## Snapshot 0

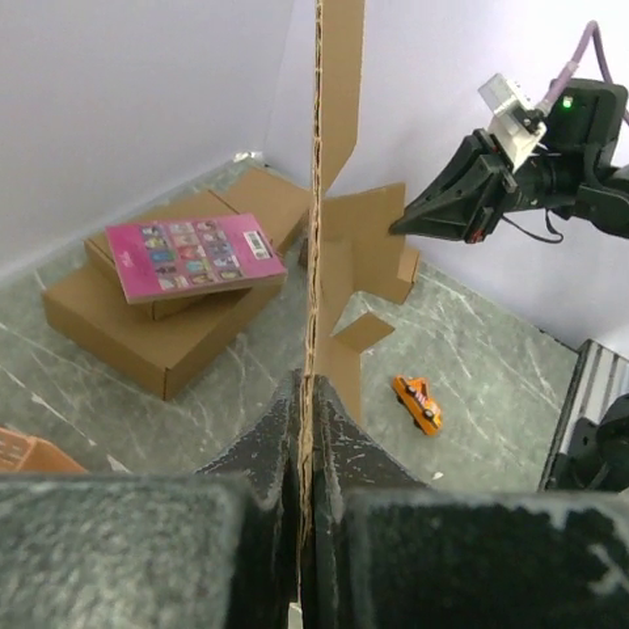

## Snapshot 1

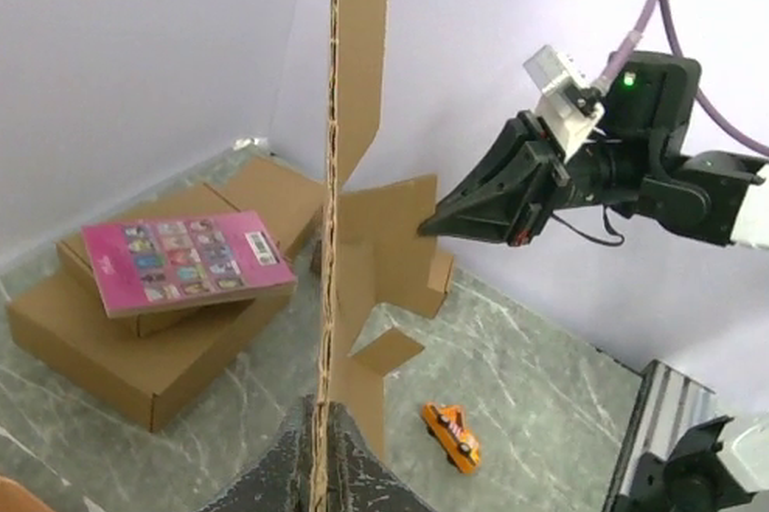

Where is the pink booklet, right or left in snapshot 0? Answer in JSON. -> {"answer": "left"}
